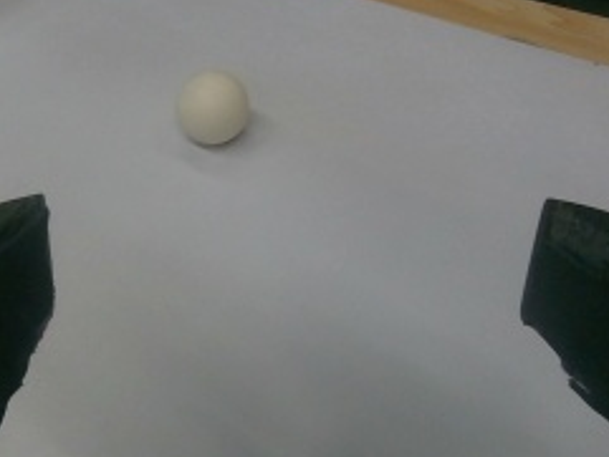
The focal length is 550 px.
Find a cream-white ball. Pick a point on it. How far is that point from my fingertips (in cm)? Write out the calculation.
Where the fingertips would meet: at (275, 225), depth ≈ 11.2 cm
Cream-white ball: at (211, 102), depth ≈ 28.6 cm
Forward = object depth - fingertip depth = 28.6 - 11.2 = 17.4 cm
Right of the fingertips ≈ -1.9 cm
Down from the fingertips ≈ -5.4 cm
Distance = sqrt(forward^2 + right^2 + down^2) = sqrt(17.4^2 + (-1.9)^2 + (-5.4)^2) = 18.3 cm
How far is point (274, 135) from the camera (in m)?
0.317
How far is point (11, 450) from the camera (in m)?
0.207
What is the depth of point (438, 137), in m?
0.310
